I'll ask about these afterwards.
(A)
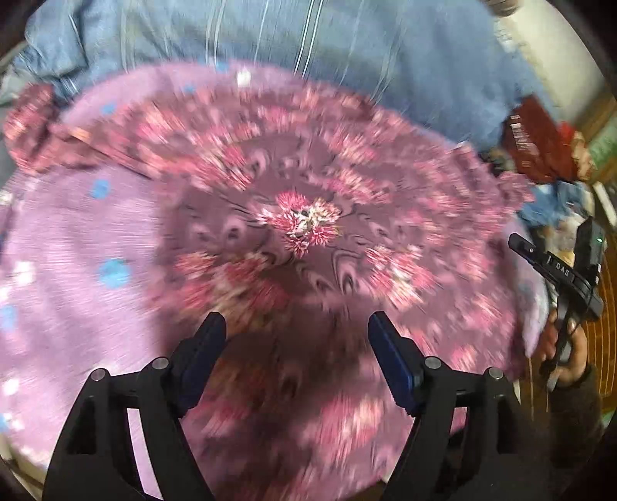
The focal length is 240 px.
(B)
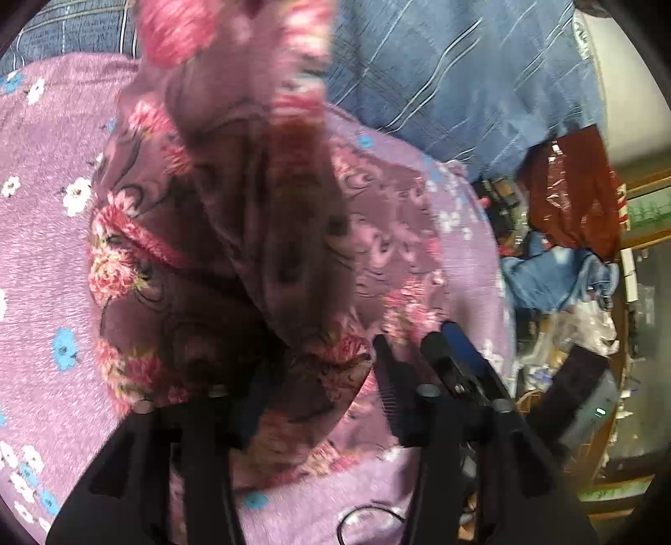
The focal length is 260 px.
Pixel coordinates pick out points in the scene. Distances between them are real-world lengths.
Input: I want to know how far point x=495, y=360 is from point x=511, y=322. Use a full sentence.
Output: A string stretched from point x=495, y=360 to point x=511, y=322 would measure 4 inches.
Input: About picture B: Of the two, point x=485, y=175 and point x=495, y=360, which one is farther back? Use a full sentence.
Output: Of point x=485, y=175 and point x=495, y=360, the one with the larger depth is point x=485, y=175.
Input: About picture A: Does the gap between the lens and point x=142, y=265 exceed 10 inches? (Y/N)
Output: N
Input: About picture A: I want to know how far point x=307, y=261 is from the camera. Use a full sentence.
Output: The camera is separated from point x=307, y=261 by 7 inches.
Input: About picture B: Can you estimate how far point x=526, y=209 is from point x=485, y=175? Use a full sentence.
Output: Point x=485, y=175 and point x=526, y=209 sit about 5 inches from each other.
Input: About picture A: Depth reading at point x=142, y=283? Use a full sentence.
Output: Point x=142, y=283 sits 5 inches from the camera.
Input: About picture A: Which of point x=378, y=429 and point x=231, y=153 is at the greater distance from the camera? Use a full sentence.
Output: From the camera's viewpoint, the farther of point x=378, y=429 and point x=231, y=153 is point x=231, y=153.
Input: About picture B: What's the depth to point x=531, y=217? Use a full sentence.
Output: The distance between the lens and point x=531, y=217 is 14 inches.
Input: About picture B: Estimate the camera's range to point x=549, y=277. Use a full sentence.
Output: The depth at point x=549, y=277 is 14 inches.
